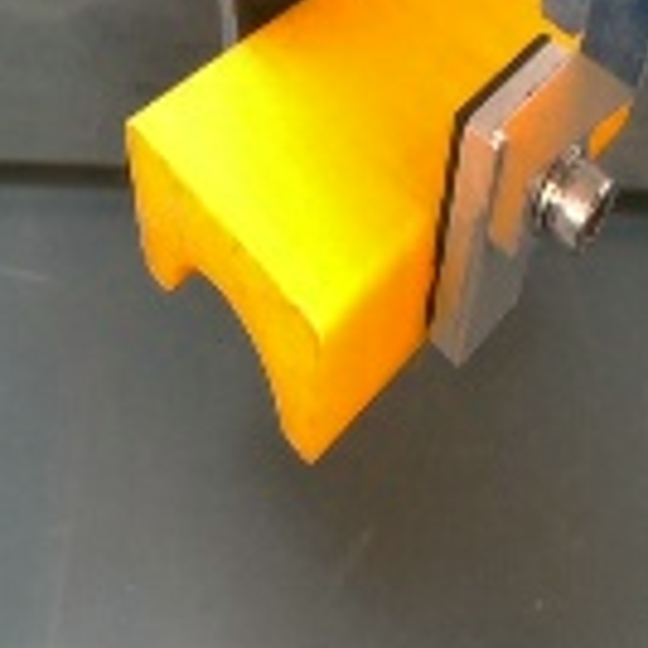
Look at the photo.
What distance is pixel (524,611) from the camera at?

185 millimetres

Work out how far pixel (384,268) is from the camera's viewpoint.

116 millimetres

Pixel (394,631) and pixel (297,70): which is further from the camera?

pixel (394,631)

Depth estimate for pixel (495,268), please.

120 millimetres

From the camera, how far is pixel (70,108)?

234 millimetres

Tell me how far into the scene pixel (582,74) sits, measured from the camera.

106 millimetres

Please estimate how far pixel (524,611) lies from pixel (394,631).

33 millimetres

